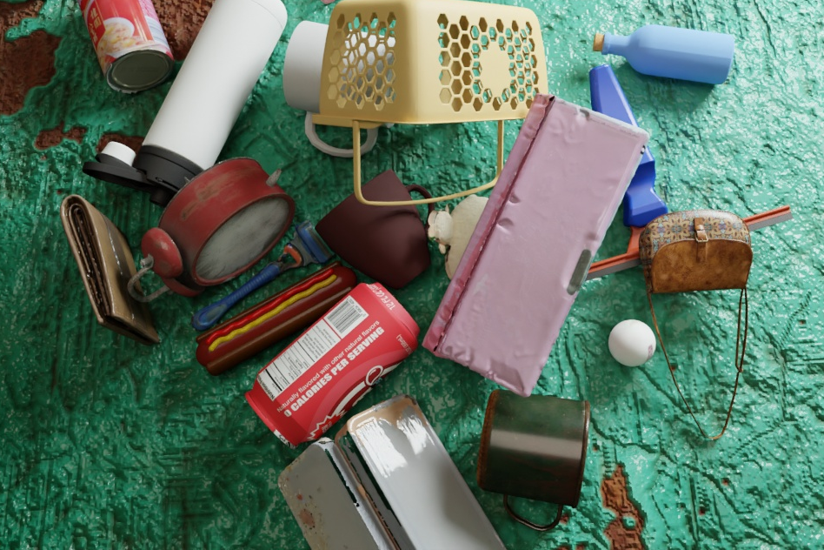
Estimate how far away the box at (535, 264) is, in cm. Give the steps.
Opposite edges: (595, 111), (476, 371)
Physical size across the line of sight ≈ 23.1 cm
Size in pixels = √((595 − 476)² + (371 − 111)²) = 286 px
Focal length ≈ 800 px
Depth = focal length × physical size / size in pixels = 800 × 23.1 / 286 = 64.6 cm
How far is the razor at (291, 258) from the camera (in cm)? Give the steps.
Opposite edges: (191, 322), (321, 238)
Physical size across the line of sight ≈ 14.2 cm
Size in pixels = √((321 − 191)² + (322 − 238)²) = 155 px
Depth = focal length × physical size / size in pixels = 800 × 14.2 / 155 = 73.3 cm
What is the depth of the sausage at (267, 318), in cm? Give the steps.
Opposite edges: (198, 361), (355, 274)
Physical size across the line of sight ≈ 15.9 cm
Size in pixels = √((355 − 198)² + (361 − 274)²) = 179 px
Depth = focal length × physical size / size in pixels = 800 × 15.9 / 179 = 71.1 cm
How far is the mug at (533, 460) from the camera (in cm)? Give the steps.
Opposite edges: (553, 395), (534, 529)
Physical size across the line of sight ≈ 11.0 cm
Size in pixels = √((553 − 534)² + (529 − 395)²) = 135 px
Depth = focal length × physical size / size in pixels = 800 × 11.0 / 135 = 65.2 cm
